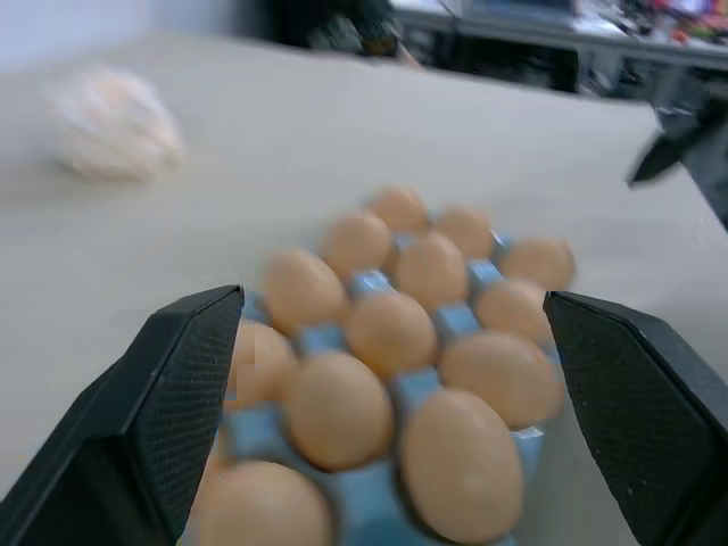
Could you tell me how far apart the point at [515, 503] and the point at [499, 246] really are?
A. 153 millimetres
B. 249 millimetres
C. 93 millimetres
-> A. 153 millimetres
The point at [316, 498] or the point at [391, 280]: which one is nearer the camera?
A. the point at [316, 498]
B. the point at [391, 280]
-> A. the point at [316, 498]
Which is nearest the camera out of the point at [420, 501] and the point at [418, 283]?
A. the point at [418, 283]
B. the point at [420, 501]
-> B. the point at [420, 501]
How much distance separates the camera from the point at [515, 503]?
A. 275 millimetres
B. 139 millimetres
-> B. 139 millimetres
At what distance from the camera does the point at [499, 246] appear?
A. 1440 millimetres
B. 460 millimetres
C. 260 millimetres
D. 814 millimetres
-> C. 260 millimetres
How far from the point at [391, 280] is the point at [420, 501]?
A. 119 millimetres
B. 321 millimetres
C. 196 millimetres
D. 73 millimetres
-> A. 119 millimetres
